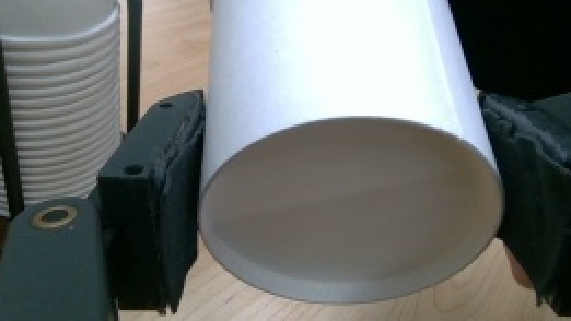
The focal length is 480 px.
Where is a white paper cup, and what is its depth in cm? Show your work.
Position in the image: (353, 193)
Edge pixels: (210, 80), (474, 92)
Span in the image = sqrt((474 - 210)**2 + (92 - 80)**2) = 264 px
Physical span ~ 5.0 cm
Distance from the camera = focal length * physical span / span in the image = 480 * 5.0 / 264 = 9.1 cm
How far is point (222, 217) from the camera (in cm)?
8.7
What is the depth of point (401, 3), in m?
0.088
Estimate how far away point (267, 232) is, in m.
0.090
